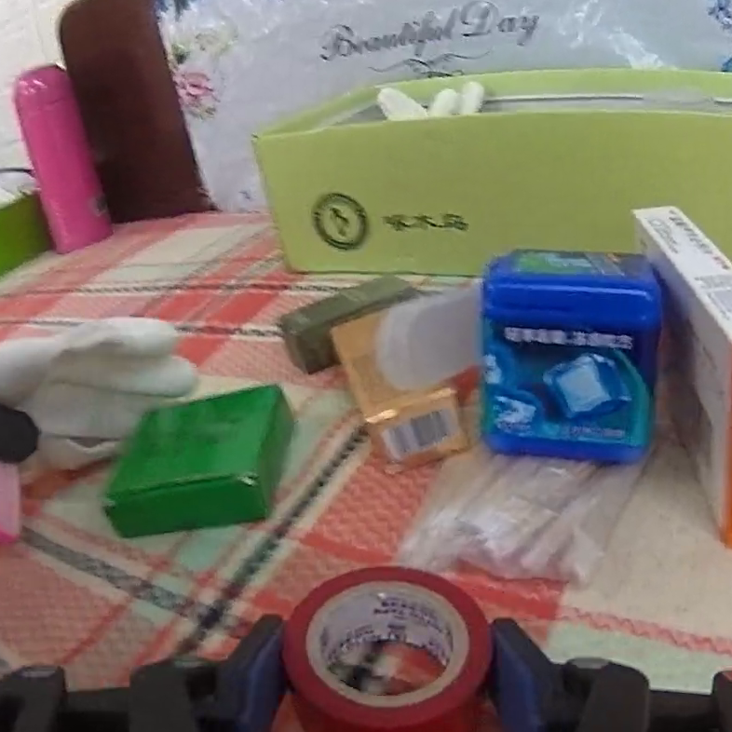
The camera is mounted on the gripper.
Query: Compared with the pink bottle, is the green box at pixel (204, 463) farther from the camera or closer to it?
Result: closer
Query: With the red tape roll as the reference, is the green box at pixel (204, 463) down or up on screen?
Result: up
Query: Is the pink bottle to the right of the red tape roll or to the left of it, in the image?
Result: left
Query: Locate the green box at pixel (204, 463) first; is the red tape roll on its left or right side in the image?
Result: right
